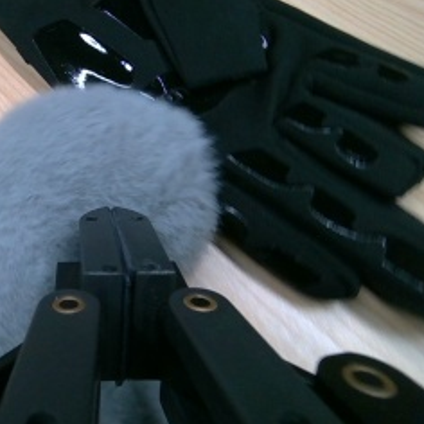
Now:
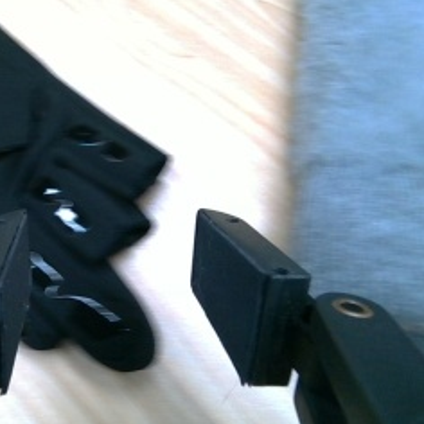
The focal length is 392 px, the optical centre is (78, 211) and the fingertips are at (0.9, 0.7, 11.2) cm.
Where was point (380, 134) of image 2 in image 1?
out of view
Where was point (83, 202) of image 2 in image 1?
[359, 131]
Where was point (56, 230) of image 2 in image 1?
[333, 162]
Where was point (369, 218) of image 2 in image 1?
out of view
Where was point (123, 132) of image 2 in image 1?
[384, 55]
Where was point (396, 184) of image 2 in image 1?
out of view
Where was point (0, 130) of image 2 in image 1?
[232, 55]
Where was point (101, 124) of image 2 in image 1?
[355, 47]
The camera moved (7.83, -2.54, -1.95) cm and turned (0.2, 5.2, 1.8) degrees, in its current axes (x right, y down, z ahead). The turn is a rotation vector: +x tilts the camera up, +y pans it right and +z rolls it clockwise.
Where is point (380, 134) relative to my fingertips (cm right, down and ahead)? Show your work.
Same point in image 1: out of view, so can't triangulate
Depth ~ 17.4 cm
Right of the camera ~ 13.6 cm
Down from the camera ~ -3.5 cm
From the fingertips = (right, down, depth) - fingertips = (13.6, -3.5, 17.4) - (0.9, 0.7, 11.2) = (12.7, -4.2, 6.2) cm
Would closing now pinch that exact spot? no
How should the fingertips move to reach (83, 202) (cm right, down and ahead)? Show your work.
Same point in image 1: (359, 131)
Lens distortion: small
With the camera's turn undone = (359, 131) rotated by (-0.2, -5.2, -1.8) degrees = (306, 129)
Shift in x = 306 - 83 = 223 px
Pixels from centre = 306 - 78 = 228 px
Depth = (focal length * move right - pixels from centre * move ahead) / shift = (392 * 7.83 - 228 * (-1.95)) / 223 = (3069.36 - (-444.6)) / 223 = 3513.96 / 223 = 15.8 cm
Right of the camera = (x - centre x) * depth / focal length = (83 - 78) * 15.8 / 392 = 0.2 cm
Down from the camera = (y - centre y) * depth / focal length = (202 - 211) * 15.8 / 392 = -0.4 cm
From the fingertips = (right, down, depth) - fingertips = (0.2, -0.4, 15.8) - (0.9, 0.7, 11.2) = (-0.7, -1.1, 4.6) cm
Would closing now pinch that exact spot? no
